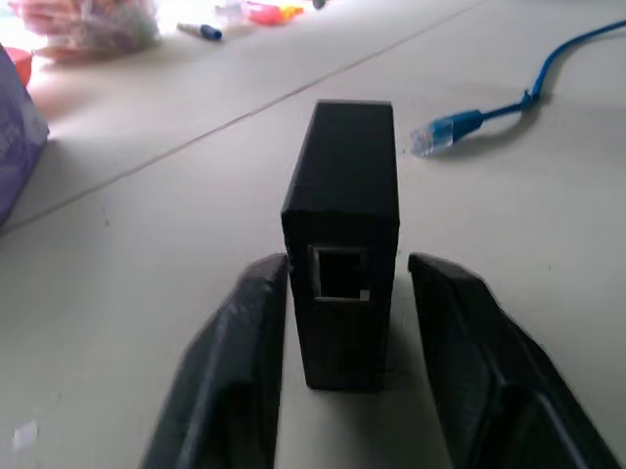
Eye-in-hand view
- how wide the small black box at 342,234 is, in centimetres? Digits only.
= 2.3
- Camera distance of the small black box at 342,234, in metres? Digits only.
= 0.079
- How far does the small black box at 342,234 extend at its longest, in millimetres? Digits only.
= 82
